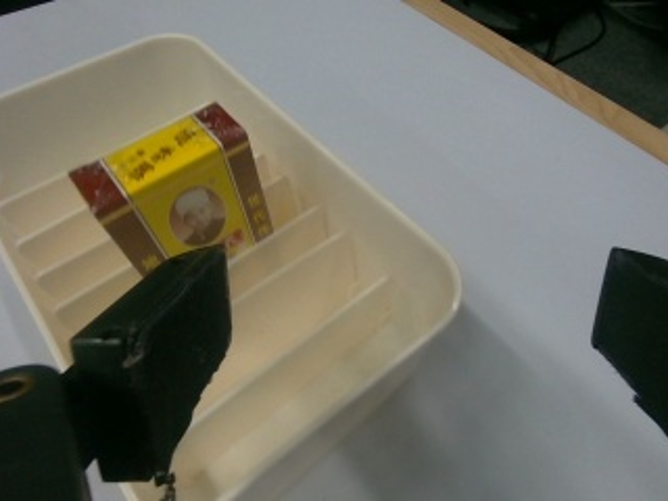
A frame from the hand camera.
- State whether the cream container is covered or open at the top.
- Open at the top
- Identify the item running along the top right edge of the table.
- It is a strip of light wooden edging.
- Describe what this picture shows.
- A small yellow, brown and red box with a portrait on it sits in a cream tray with raised dividers on a pale table, with dark gripper fingers at the left and right.
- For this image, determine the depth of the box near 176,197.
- 166 mm
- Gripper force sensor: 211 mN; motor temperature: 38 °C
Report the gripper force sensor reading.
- 211 mN
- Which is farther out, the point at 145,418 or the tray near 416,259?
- the tray near 416,259
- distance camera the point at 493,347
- 249 mm
